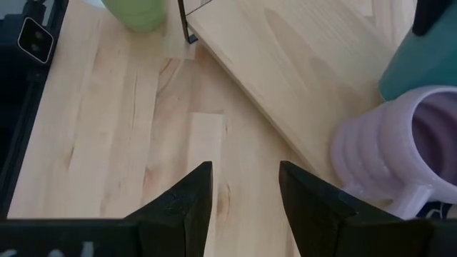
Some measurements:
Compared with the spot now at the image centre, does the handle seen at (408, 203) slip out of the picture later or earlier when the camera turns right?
Later.

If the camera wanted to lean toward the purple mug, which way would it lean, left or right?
Right.

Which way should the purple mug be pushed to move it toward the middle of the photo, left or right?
Left.

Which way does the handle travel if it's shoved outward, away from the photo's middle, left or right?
Right.

